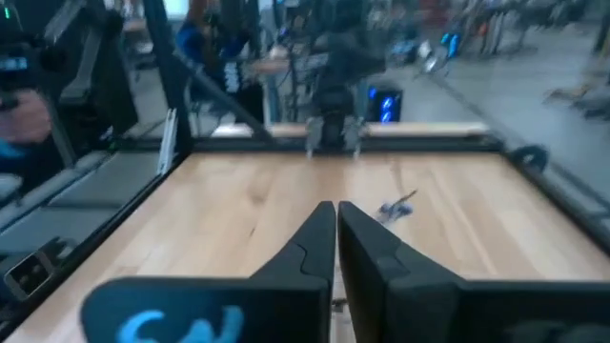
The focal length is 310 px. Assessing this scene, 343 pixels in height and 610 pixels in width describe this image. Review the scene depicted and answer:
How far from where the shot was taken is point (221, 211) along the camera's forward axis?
1.829ft

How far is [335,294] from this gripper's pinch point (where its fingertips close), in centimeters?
30.9

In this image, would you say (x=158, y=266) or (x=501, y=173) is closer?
(x=158, y=266)

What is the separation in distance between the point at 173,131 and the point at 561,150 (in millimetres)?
3148

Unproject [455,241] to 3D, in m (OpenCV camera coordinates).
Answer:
(0.233, 0.107, 0.474)

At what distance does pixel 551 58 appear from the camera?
13.722 ft

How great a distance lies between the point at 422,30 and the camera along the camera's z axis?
3837 millimetres

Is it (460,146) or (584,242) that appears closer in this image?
(584,242)

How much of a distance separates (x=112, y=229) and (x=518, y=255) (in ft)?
2.116

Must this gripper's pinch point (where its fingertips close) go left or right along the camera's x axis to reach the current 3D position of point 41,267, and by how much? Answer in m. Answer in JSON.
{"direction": "left", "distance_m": 0.369}

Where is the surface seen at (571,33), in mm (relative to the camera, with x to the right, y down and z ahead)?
(3514, -1819, 4026)

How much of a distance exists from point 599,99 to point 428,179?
4121 mm

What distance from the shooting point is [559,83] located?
12.606 ft

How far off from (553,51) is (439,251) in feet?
16.709

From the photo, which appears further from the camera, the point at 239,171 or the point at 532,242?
the point at 239,171

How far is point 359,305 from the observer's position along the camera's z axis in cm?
7.7

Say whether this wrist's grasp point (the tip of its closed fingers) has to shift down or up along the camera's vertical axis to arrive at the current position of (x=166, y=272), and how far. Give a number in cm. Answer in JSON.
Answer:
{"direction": "down", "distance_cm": 12.2}

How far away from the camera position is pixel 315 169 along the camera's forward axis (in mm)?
700

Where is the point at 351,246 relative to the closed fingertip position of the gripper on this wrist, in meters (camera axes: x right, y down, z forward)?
(0.002, 0.001, -0.027)

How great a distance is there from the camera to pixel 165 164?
2.351 feet

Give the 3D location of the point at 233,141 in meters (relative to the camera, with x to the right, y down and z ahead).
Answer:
(-0.185, -0.081, 0.815)

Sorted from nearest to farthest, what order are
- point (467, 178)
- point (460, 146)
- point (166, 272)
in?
point (166, 272) → point (467, 178) → point (460, 146)

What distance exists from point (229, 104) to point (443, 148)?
0.550 metres

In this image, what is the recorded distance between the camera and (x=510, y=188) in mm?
611

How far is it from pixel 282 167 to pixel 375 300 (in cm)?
65.3

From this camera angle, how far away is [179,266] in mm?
439

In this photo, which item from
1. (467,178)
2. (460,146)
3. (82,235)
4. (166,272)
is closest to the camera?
(166,272)
